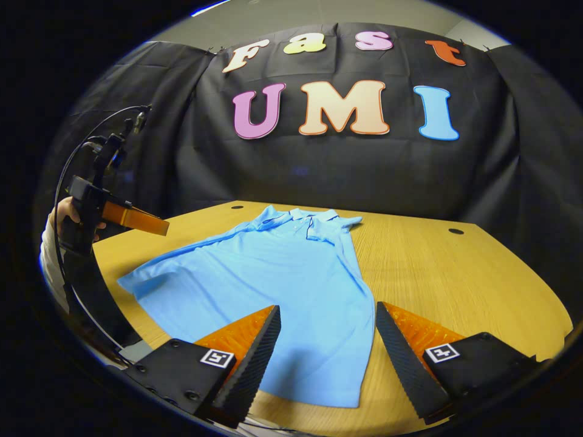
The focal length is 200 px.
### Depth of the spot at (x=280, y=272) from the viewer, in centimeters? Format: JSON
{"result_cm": 33.6}

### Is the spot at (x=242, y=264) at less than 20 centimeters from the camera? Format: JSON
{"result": false}

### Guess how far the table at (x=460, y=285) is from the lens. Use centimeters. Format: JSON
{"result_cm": 21.8}

